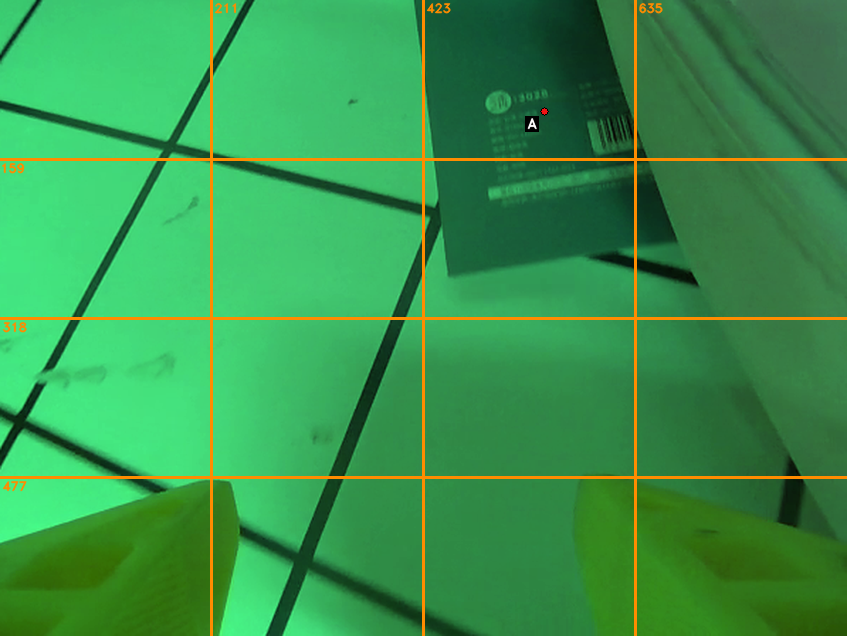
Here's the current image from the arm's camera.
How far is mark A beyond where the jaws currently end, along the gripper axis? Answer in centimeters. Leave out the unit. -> 10.2
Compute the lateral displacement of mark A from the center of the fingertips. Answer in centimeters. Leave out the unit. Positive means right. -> +4.2
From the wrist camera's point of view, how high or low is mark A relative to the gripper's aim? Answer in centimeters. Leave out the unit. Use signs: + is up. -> +4.9
